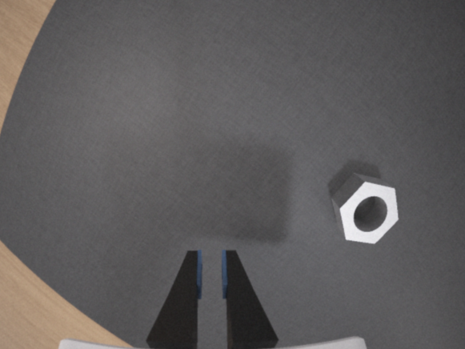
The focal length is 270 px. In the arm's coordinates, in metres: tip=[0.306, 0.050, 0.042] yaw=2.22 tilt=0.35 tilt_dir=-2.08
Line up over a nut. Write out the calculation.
Nut: pixel (374, 218)
Where the gripper would land: (220, 225)
Error right in the picture ≈ 0.106 m
Error up in the picture ≈ 0.014 m
Picture right, in the arm's axes = (cos(yaw), sin(yaw)) = (cos(2.22), sin(2.22)) = (-0.605, 0.797)
Picture up, in the arm's axes = (-sin(yaw), cos(yaw)) = (-0.797, -0.605)
Move = error right · picture right + error up · picture up = 0.106 · (-0.605, 0.797) + 0.014 · (-0.797, -0.605) = (-0.075, 0.076) m
Goal = tip + move = (0.306, 0.050) + (-0.075, 0.076) = (0.231, 0.126) m
Length of the move = √((-0.075)² + 0.076²) = 0.107 m
Already lined up (within 0.02 m)? 0.107 ≥ 0.02, so no
